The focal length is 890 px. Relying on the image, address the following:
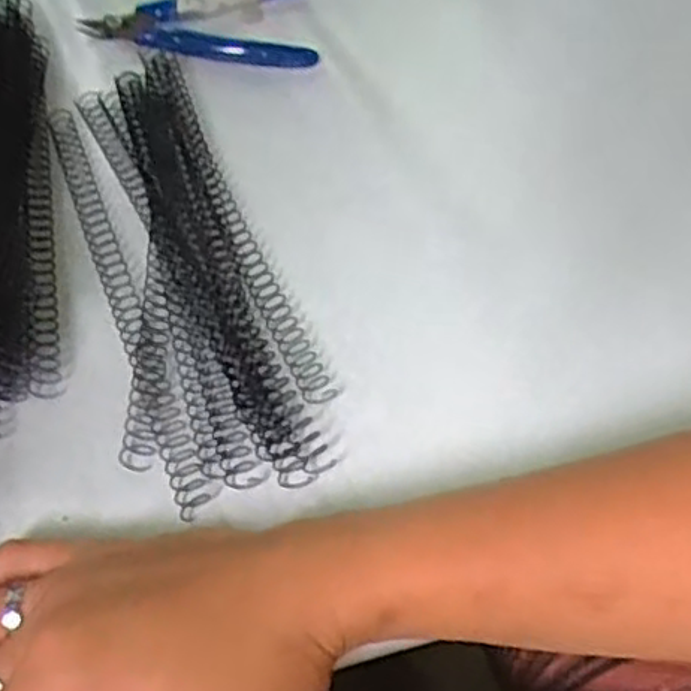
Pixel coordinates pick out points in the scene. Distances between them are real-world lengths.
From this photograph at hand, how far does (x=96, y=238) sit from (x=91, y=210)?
16 mm

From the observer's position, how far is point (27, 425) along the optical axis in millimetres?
326

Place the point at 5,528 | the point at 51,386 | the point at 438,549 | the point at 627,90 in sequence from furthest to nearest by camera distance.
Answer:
the point at 627,90 → the point at 51,386 → the point at 5,528 → the point at 438,549

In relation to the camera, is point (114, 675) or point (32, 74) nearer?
point (114, 675)

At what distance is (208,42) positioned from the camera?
448 millimetres

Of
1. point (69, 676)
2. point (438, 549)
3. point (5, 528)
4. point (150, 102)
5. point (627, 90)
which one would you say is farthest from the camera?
point (627, 90)

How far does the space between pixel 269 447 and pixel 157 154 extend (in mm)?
155

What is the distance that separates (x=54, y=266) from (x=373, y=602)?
197 millimetres

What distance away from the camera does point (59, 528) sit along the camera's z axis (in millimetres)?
304

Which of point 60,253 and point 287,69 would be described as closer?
point 60,253

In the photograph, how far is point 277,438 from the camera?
32.6 cm

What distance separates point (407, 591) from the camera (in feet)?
0.84

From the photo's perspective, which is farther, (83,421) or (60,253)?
(60,253)

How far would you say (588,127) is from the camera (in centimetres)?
47.8

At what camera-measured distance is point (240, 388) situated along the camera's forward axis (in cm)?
33.8

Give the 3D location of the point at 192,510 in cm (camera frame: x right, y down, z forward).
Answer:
(-5.3, 5.7, 31.1)

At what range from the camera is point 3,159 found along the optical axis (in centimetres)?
38.0

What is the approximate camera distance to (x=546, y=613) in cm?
25.6

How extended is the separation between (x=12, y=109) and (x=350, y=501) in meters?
0.23

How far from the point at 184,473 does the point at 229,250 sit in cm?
10.3

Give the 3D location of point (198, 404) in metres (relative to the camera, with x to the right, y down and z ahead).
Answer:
(-0.055, 0.022, 0.333)

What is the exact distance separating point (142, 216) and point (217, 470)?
0.12 m

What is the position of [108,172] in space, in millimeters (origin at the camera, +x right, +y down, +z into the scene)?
(-106, -77, 392)
